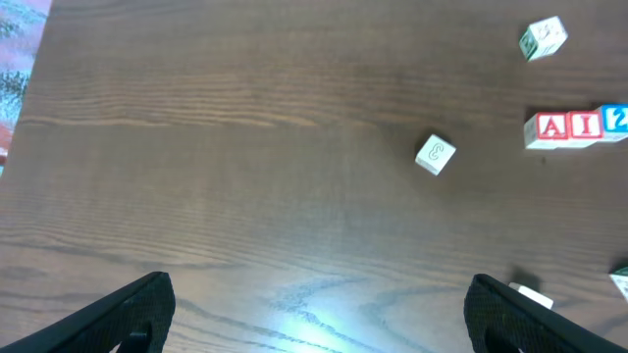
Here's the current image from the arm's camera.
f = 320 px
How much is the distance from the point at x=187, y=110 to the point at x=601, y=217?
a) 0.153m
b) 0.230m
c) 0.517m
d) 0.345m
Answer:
c) 0.517m
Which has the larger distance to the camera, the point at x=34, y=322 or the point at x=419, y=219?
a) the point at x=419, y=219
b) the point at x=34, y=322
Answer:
b) the point at x=34, y=322
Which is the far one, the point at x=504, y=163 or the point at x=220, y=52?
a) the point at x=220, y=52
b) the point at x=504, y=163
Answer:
a) the point at x=220, y=52
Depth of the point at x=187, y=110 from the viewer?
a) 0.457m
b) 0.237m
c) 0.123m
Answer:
a) 0.457m
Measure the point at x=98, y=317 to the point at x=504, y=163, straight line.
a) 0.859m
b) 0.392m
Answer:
b) 0.392m
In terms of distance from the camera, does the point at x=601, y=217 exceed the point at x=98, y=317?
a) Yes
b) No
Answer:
a) Yes
